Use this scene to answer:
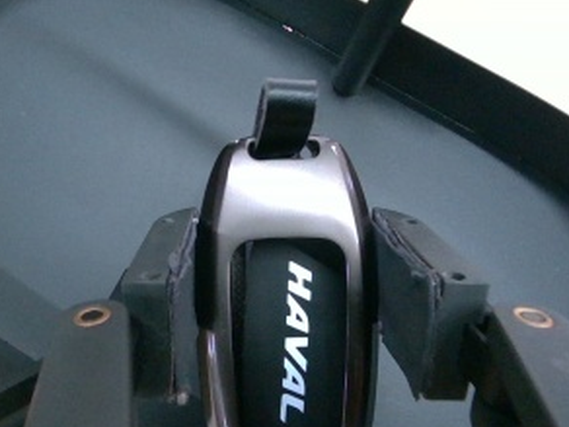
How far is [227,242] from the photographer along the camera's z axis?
3.42 inches

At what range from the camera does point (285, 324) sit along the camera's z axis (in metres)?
0.085

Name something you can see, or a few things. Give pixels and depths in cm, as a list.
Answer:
- Haval car key [285,285]: 8.6 cm
- black oval tray [32,139]: 14.7 cm

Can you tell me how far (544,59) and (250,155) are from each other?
152mm

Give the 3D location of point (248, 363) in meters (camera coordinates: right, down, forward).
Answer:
(-0.007, 0.030, 0.084)

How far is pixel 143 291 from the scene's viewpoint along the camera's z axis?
68 mm

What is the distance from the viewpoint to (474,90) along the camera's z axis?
15.2cm

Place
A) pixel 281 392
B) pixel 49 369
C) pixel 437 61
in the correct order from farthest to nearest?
pixel 437 61
pixel 281 392
pixel 49 369

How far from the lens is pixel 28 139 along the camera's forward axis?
146 mm

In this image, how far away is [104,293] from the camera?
13.8cm

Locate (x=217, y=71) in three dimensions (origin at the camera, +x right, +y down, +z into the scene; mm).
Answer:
(-26, -55, 162)

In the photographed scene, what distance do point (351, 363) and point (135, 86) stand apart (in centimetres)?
12.7

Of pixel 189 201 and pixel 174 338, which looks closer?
pixel 174 338

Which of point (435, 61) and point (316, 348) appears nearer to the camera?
point (316, 348)

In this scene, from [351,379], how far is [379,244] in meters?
0.028

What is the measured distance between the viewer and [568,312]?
0.159m

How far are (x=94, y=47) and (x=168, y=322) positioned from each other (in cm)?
13.2

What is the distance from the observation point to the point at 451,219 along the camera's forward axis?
0.527ft
